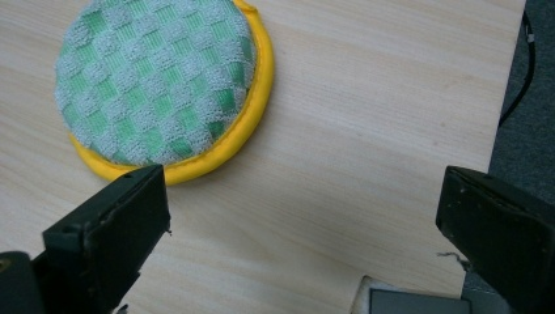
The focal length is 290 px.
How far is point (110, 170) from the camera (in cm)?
14.2
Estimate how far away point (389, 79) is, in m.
0.163
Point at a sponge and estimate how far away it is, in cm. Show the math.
Position in the image: (161, 85)
Endpoints: (55, 92), (268, 92)
Apparent span = 268 - 55 = 213 px
Real span ≈ 10.9 cm
Depth = focal length · real span / apparent span = 290 · 10.9 / 213 = 14.8 cm
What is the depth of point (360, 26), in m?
0.173
